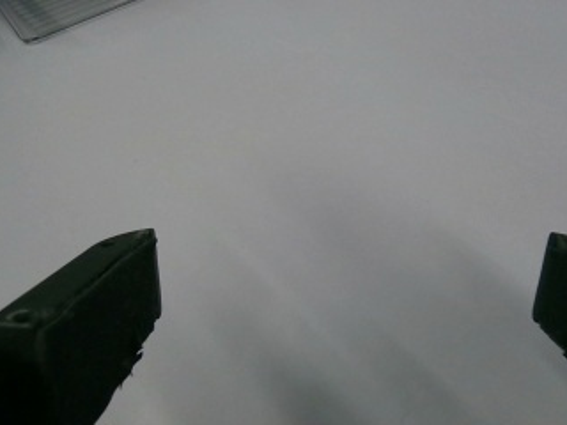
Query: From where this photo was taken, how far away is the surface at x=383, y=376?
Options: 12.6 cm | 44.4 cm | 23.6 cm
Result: 12.6 cm
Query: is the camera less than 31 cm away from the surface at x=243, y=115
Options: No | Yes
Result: Yes
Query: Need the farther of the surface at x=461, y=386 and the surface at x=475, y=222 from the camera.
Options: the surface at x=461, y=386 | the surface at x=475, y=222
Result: the surface at x=475, y=222
